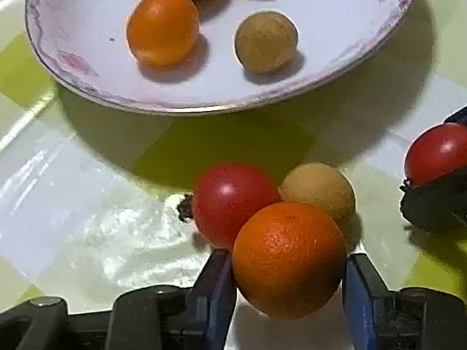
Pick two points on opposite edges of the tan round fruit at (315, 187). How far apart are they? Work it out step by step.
Actual size ≈ 2.6 cm
Edge pixels: (287, 174), (354, 206)
Size in the image = √((354 − 287)² + (206 − 174)²) = 74 px
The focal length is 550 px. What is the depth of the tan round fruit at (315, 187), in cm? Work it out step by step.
Depth = focal length × actual size ÷ size in the image = 550 × 2.6 ÷ 74 = 19.3 cm
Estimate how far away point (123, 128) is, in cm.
22.5
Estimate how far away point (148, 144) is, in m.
0.219
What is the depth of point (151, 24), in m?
0.218
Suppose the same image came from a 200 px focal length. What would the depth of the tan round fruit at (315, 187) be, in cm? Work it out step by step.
Depth = focal length × actual size ÷ size in the image = 200 × 2.6 ÷ 74 = 7.0 cm
